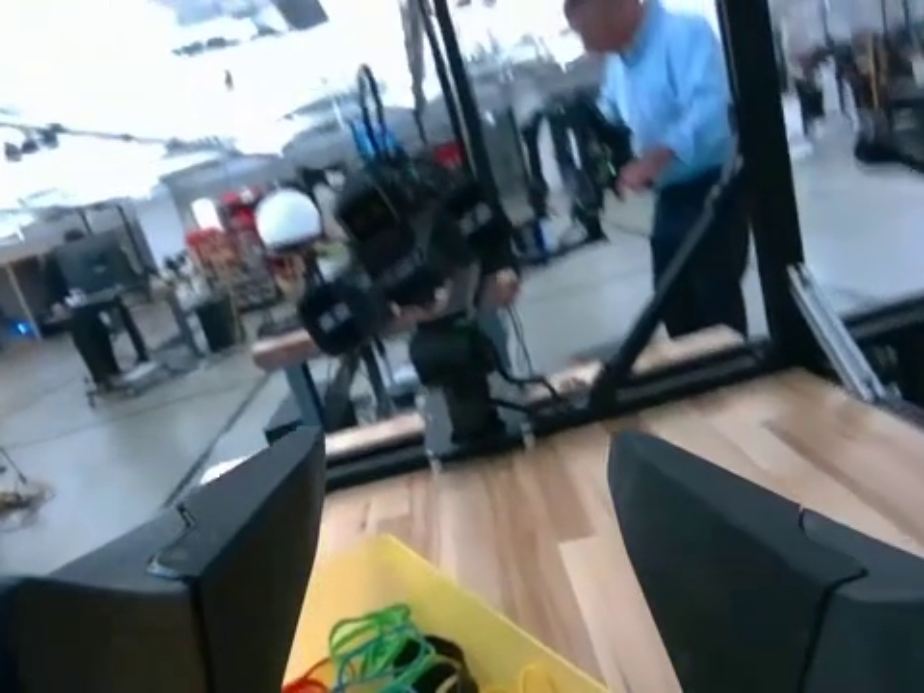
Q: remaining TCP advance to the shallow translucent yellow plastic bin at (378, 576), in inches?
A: 11.2 in.
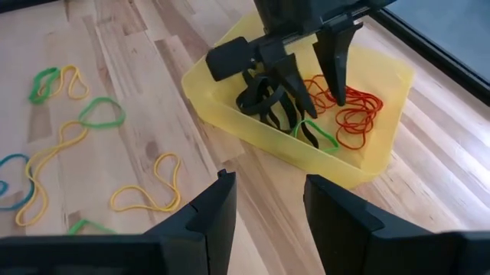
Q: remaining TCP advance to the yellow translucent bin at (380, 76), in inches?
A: 11.4 in.
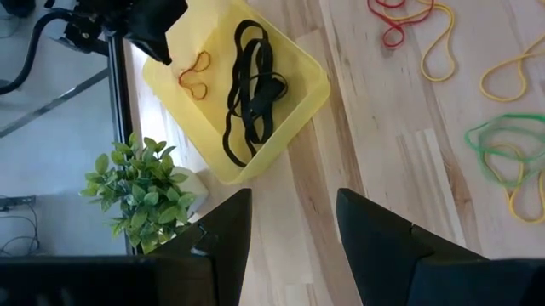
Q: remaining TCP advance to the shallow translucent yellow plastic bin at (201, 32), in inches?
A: 15.4 in.
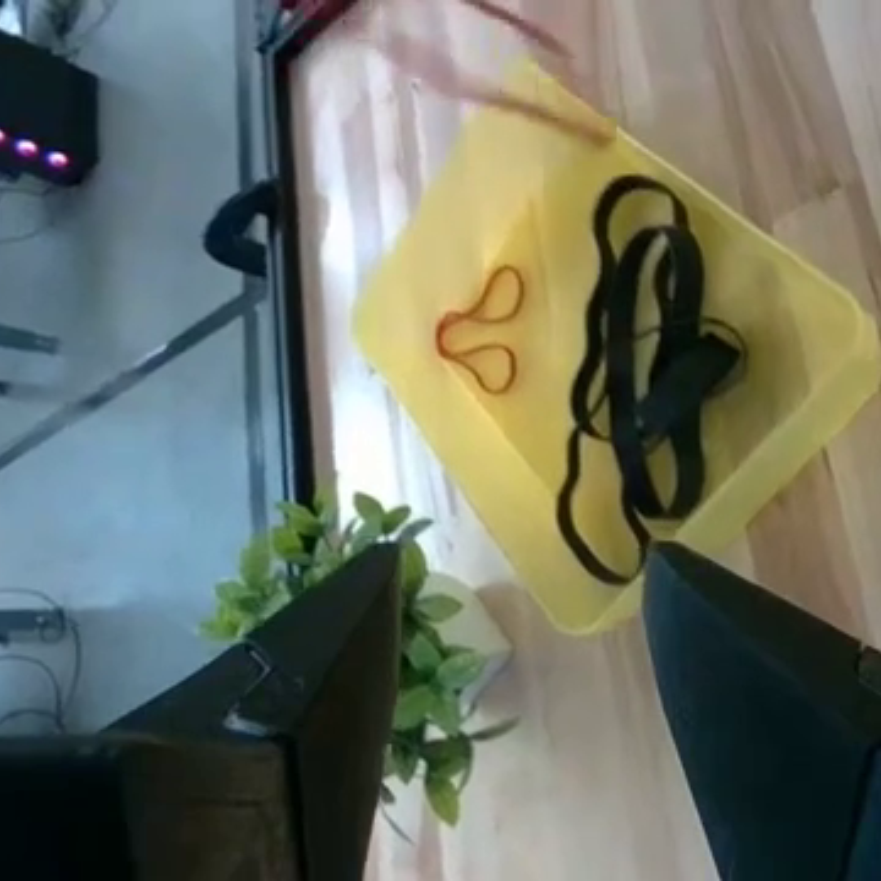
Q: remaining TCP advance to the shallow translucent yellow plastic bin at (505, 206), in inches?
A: 16.0 in.
